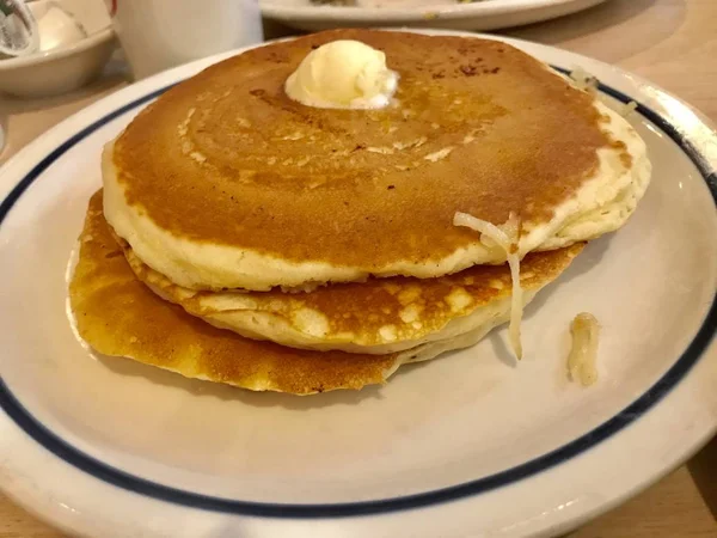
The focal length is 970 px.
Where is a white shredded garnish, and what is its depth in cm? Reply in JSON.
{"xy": [513, 258], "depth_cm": 23.7}
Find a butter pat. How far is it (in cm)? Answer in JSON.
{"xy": [343, 78], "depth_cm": 28.8}
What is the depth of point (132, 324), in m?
0.254
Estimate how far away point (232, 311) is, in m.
0.240
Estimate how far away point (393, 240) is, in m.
0.238
